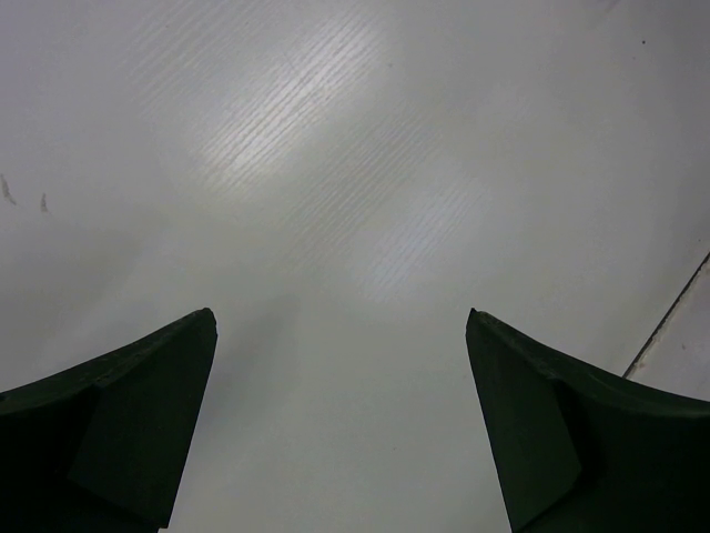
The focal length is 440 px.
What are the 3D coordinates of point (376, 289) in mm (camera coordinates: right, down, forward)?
(13, 16, 319)

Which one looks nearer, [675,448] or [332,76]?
[675,448]

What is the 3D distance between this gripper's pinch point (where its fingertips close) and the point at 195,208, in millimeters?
157

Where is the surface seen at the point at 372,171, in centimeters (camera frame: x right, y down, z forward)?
(0.9, -6.7, 30.6)

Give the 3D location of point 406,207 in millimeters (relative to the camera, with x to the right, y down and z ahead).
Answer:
(35, -44, 320)

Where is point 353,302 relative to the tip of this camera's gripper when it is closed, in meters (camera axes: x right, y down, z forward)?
(0.002, 0.007, 0.164)

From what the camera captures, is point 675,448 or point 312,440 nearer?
point 675,448

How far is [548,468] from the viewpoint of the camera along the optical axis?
87 mm

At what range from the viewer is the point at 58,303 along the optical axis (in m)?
0.241

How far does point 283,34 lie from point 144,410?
24.7cm

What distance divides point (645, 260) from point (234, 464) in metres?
0.424

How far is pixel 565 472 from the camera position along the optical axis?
0.263 ft

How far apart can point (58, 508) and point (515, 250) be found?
350mm

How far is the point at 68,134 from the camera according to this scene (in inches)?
9.20

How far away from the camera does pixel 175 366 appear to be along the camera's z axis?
0.118m

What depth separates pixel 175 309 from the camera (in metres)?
0.266

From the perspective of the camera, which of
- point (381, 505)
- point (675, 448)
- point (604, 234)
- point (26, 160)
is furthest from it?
point (604, 234)

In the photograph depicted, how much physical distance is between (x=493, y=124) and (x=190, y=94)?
0.223 metres

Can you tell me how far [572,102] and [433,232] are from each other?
177 millimetres

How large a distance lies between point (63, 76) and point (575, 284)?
0.413m

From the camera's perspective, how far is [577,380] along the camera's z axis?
0.085 meters

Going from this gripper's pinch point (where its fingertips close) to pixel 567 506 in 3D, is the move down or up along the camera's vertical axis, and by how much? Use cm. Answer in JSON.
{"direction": "down", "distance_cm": 2.6}

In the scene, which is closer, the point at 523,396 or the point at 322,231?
the point at 523,396

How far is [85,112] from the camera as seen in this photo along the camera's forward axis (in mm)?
236

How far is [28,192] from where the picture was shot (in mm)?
230

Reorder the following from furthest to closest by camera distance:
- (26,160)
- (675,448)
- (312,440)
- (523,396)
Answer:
(312,440) → (26,160) → (523,396) → (675,448)

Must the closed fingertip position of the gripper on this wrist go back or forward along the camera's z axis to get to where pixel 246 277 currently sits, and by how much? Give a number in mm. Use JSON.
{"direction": "forward", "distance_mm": 132}
